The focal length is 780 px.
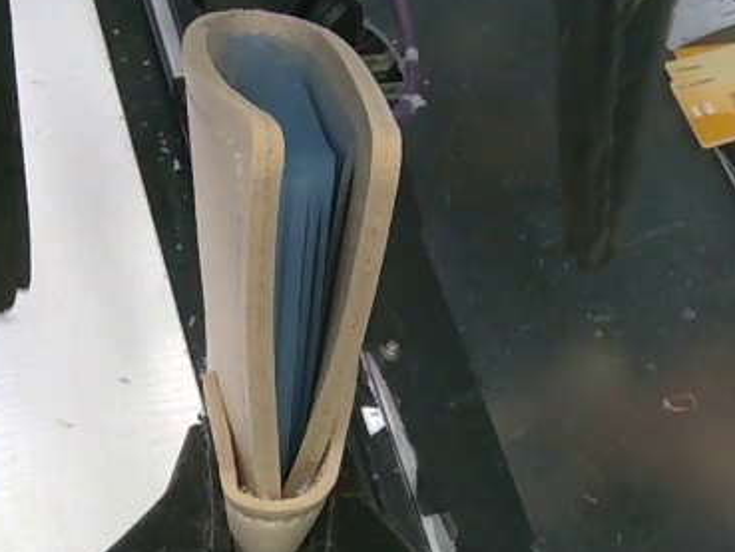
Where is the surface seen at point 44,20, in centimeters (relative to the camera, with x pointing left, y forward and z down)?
(18.8, 46.1, -14.7)

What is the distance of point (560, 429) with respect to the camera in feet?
1.526

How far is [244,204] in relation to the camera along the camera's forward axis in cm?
8.2

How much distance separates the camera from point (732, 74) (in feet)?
2.075

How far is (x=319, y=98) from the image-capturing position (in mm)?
96

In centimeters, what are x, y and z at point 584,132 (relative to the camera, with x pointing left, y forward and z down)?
(-2.6, 9.9, -1.7)

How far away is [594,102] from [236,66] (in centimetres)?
4.3

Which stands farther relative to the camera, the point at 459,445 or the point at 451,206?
the point at 451,206

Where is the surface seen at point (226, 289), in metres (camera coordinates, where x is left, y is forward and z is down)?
(0.017, 0.092, 0.002)

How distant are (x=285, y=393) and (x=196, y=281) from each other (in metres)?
0.349

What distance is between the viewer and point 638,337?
0.511 metres

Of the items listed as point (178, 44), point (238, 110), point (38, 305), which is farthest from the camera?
point (178, 44)

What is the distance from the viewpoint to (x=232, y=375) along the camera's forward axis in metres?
0.095

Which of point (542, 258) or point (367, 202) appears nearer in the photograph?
point (367, 202)

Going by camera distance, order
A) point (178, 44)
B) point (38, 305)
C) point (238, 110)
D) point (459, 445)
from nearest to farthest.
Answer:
point (238, 110), point (38, 305), point (459, 445), point (178, 44)

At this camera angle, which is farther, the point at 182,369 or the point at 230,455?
the point at 182,369

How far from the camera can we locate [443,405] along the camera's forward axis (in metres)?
0.446

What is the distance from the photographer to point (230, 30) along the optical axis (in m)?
0.101

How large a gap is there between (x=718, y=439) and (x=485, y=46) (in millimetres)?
307

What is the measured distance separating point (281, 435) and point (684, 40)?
24.70 inches

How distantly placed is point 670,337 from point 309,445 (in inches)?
18.67

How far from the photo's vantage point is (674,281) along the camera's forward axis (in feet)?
1.771

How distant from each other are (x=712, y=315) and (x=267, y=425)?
0.513 metres
